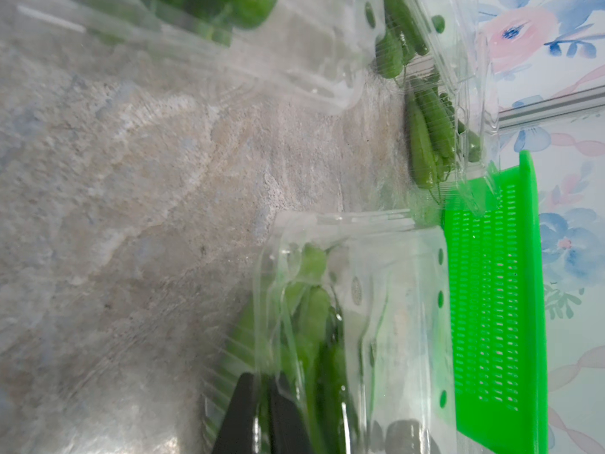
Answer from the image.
* **greater camera distance (the surface at 500,102, the surface at 265,185):** The surface at 500,102
* **the surface at 559,243 depth (from camera):** 669 millimetres
* **camera proximity the surface at 503,326 vs the surface at 131,219:** The surface at 131,219
* **sensor-to-surface at 219,188 distance:** 135 millimetres
* **measured depth of the surface at 181,91:** 120 millimetres
* **the surface at 131,219 to the surface at 181,91 dist:** 58 millimetres
